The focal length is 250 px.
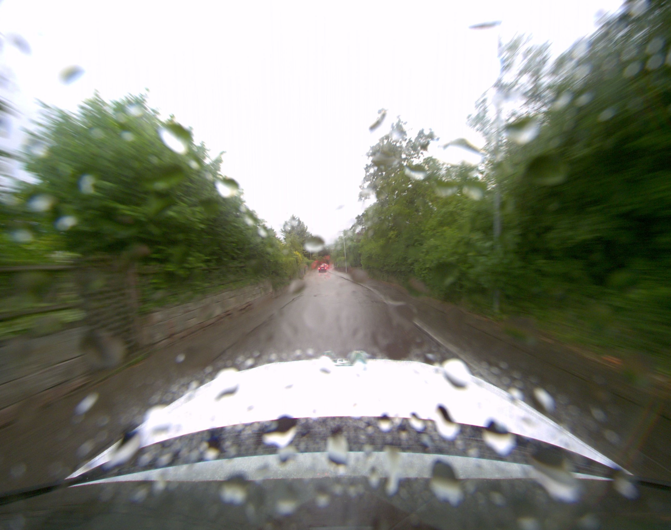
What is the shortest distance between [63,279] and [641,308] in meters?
7.14

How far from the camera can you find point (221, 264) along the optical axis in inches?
291

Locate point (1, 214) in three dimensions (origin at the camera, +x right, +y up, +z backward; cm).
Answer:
(-372, 53, -276)

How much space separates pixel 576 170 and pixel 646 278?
168cm

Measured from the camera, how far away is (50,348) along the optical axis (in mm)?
2858

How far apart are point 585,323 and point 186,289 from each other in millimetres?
7255

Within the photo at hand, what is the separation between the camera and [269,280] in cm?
1165

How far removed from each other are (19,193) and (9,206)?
11.2 inches

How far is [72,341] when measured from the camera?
3098 millimetres

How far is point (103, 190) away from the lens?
168 inches

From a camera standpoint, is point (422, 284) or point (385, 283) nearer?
point (422, 284)

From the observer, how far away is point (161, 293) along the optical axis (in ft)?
15.7

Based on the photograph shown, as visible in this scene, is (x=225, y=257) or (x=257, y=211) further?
(x=257, y=211)

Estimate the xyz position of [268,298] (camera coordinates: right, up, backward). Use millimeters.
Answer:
(-3135, -1512, -11019)

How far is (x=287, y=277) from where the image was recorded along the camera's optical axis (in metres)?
16.3

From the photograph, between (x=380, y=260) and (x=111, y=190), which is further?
(x=380, y=260)

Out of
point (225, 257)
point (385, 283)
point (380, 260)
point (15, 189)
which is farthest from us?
point (380, 260)

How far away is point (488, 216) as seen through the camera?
5.83 meters

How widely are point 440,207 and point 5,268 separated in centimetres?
932

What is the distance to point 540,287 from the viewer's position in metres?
4.72

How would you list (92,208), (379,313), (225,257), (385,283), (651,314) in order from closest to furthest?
(651,314), (92,208), (379,313), (225,257), (385,283)

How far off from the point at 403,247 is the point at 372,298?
8.71 ft

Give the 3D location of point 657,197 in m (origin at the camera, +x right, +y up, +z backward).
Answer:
(3.17, 0.66, -2.50)
